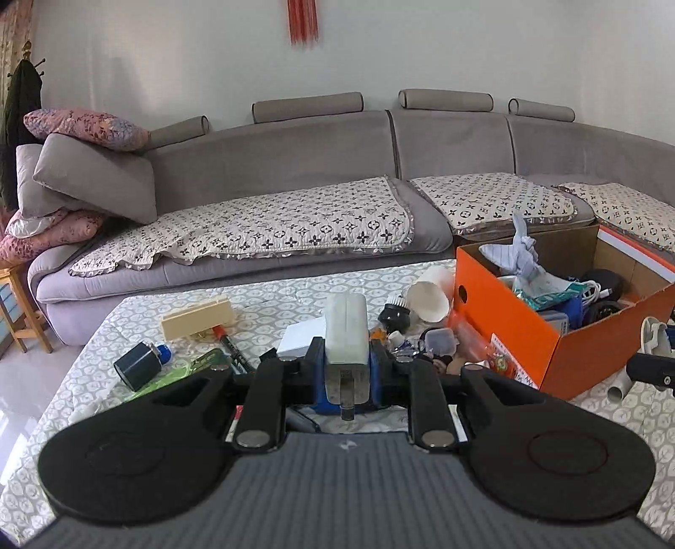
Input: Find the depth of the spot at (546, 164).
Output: Roughly 129.0 cm.
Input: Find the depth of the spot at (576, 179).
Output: Roughly 115.5 cm.
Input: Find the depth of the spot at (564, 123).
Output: Roughly 124.0 cm.
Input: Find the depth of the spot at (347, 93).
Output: Roughly 111.7 cm.
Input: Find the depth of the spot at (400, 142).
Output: Roughly 119.5 cm.
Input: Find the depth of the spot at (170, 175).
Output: Roughly 111.2 cm.
